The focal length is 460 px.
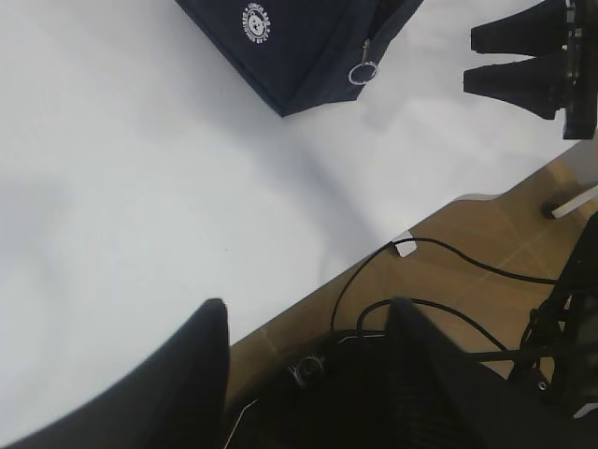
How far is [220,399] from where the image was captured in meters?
0.11

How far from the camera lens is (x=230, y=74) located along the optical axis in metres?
0.49

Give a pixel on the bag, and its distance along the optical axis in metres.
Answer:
[309, 42], 0.395 metres

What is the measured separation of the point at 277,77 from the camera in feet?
1.43

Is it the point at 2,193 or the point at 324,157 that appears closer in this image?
the point at 2,193

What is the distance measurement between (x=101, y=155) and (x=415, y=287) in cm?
98.9

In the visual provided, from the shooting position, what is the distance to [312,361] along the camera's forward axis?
3.125 ft

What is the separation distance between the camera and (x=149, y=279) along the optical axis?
1.295 ft

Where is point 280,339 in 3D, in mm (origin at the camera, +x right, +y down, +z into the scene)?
(-45, 311, 1103)

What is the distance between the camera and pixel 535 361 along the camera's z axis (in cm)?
52.5

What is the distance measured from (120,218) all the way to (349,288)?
33.87 inches

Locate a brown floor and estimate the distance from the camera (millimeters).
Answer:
(485, 234), 1349 millimeters

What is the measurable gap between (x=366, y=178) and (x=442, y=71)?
0.616 ft

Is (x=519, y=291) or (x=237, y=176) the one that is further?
(x=519, y=291)

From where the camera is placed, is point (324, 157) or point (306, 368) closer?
point (324, 157)

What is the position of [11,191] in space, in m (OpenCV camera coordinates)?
(-0.244, -0.015, 0.393)

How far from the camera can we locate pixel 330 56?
40.1 cm

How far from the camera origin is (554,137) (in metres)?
0.57

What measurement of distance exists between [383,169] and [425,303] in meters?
0.81
